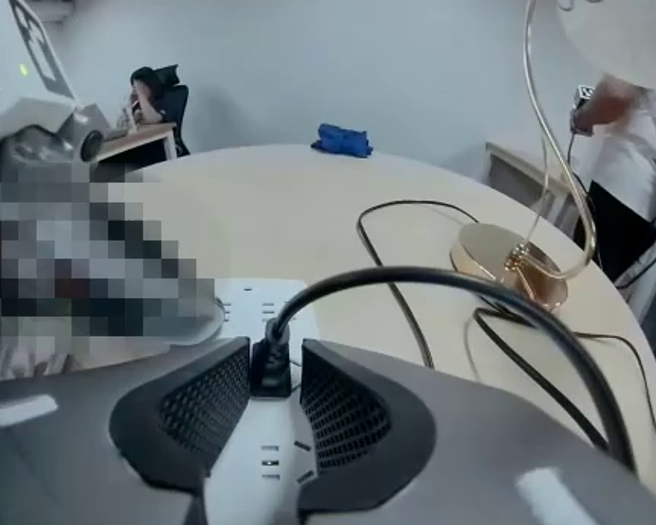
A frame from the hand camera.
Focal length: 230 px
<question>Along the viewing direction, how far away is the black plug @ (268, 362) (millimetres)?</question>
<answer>108 mm</answer>
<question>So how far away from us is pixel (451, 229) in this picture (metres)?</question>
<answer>0.33 m</answer>
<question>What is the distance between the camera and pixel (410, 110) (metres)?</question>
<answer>1.32 m</answer>
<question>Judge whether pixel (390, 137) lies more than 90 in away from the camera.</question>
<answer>nope</answer>
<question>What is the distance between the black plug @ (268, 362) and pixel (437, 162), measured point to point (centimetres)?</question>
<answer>179 cm</answer>
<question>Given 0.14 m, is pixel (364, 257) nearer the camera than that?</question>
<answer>nope</answer>
